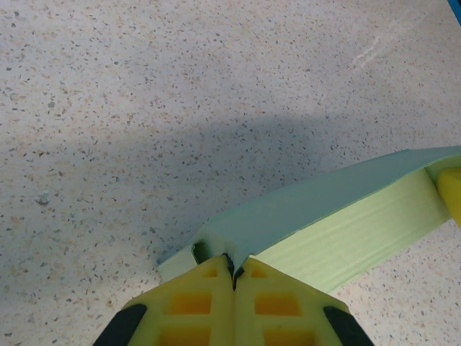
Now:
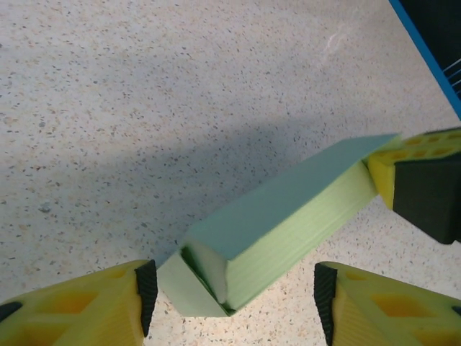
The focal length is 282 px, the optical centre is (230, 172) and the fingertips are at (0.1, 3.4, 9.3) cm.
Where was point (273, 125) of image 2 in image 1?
[309, 129]
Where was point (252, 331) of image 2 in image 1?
out of view
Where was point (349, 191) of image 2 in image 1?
[409, 213]
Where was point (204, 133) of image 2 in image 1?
[231, 131]
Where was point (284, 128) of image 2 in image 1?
[321, 134]
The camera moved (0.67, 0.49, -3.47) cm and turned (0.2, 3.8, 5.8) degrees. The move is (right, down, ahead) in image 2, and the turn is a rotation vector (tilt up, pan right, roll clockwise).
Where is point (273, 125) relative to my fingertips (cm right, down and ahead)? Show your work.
In image 1: (309, 129)
Lens distortion: small
Without the rotation = (309, 129) rotated by (-0.2, -3.8, -5.8) degrees = (285, 124)
Disparity in x = 285 - 273 = 12 px
Pixels from centre = 285 - 230 = 55 px
Depth = (focal length * move right - pixels from centre * move ahead) / disparity = (282 * 0.67 - 55 * (-3.47)) / 12 = (188.94 - (-190.85)) / 12 = 379.79 / 12 = 31.6 cm
Right of the camera = (x - centre x) * depth / focal length = (273 - 230) * 31.6 / 282 = 4.8 cm
Down from the camera = (y - centre y) * depth / focal length = (125 - 172) * 31.6 / 282 = -5.3 cm
From the fingertips = (right, down, depth) - fingertips = (4.8, -5.3, 31.6) - (0.1, 3.4, 9.3) = (4.7, -8.7, 22.3) cm
Would closing now pinch that exact spot? no
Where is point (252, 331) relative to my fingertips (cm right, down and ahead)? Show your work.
In image 1: out of view, so can't triangulate
Depth ~ 22.8 cm
Right of the camera = (x - centre x) * depth / focal length = (252 - 230) * 22.8 / 282 = 1.8 cm
Down from the camera = (y - centre y) * depth / focal length = (331 - 172) * 22.8 / 282 = 12.9 cm
From the fingertips = (right, down, depth) - fingertips = (1.8, 12.9, 22.8) - (0.1, 3.4, 9.3) = (1.7, 9.5, 13.5) cm
Would closing now pinch that exact spot? no
